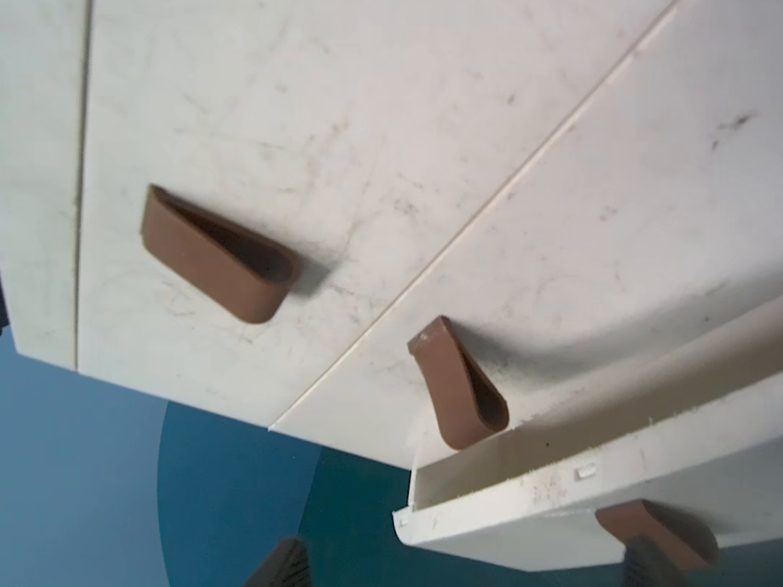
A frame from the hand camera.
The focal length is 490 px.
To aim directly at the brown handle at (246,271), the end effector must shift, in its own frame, up.
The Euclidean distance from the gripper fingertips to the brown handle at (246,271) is 80 mm.
